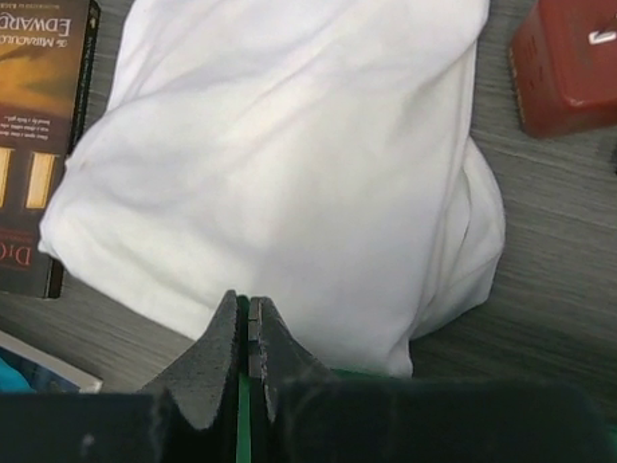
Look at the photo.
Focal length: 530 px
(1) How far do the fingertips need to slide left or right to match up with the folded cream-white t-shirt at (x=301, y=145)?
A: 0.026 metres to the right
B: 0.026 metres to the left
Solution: A
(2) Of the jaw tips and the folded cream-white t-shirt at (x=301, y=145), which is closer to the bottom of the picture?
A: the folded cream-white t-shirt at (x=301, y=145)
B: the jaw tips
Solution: B
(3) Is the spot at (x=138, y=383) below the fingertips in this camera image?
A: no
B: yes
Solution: B
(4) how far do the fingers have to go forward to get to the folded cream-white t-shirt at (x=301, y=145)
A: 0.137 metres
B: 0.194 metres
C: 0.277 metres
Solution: A
